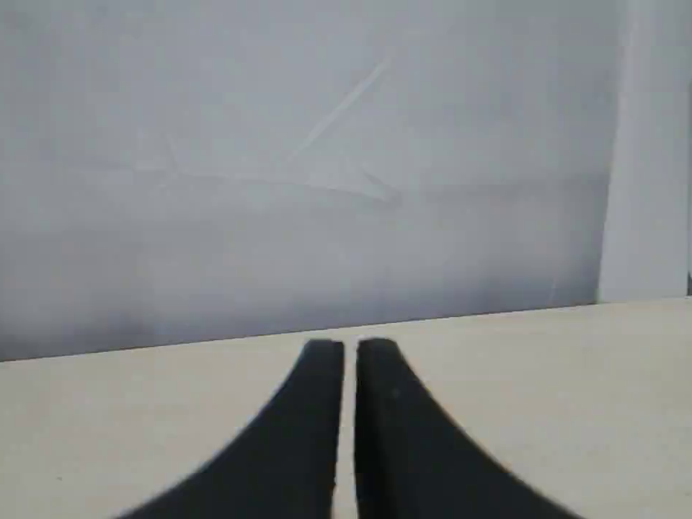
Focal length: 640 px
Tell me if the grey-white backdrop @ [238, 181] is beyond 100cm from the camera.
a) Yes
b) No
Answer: b
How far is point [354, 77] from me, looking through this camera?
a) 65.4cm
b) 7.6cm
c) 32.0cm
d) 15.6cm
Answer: a
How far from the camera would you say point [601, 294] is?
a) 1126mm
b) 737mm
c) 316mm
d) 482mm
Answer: b
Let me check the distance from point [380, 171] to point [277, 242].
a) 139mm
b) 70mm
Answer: a
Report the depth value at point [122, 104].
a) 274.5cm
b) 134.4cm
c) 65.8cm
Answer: c
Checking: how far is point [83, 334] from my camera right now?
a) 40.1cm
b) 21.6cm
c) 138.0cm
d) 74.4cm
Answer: d
